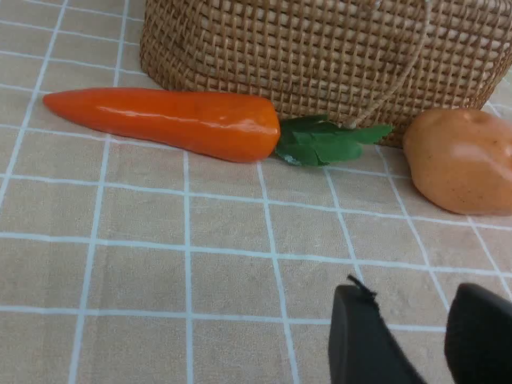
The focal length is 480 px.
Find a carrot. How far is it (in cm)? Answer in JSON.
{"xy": [218, 124], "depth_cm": 29.5}
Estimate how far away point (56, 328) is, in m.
0.21
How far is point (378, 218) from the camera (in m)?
0.32
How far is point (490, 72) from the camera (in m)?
0.30
